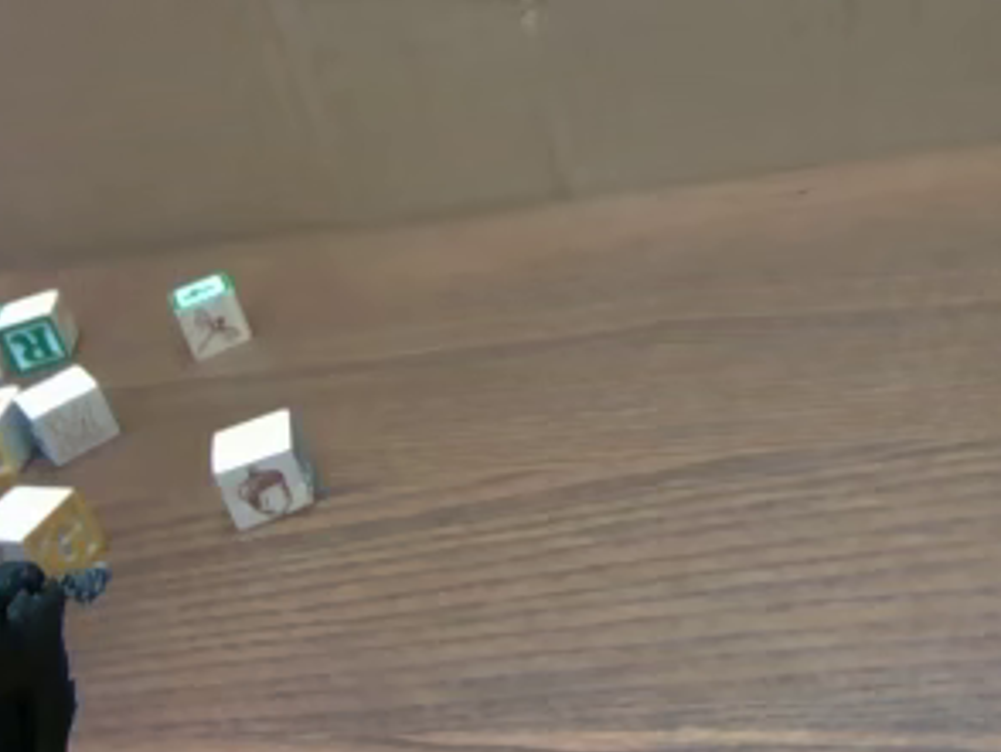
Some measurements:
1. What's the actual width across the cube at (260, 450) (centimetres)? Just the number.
3.6
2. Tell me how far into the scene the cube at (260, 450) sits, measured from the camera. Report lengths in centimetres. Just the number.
42.0
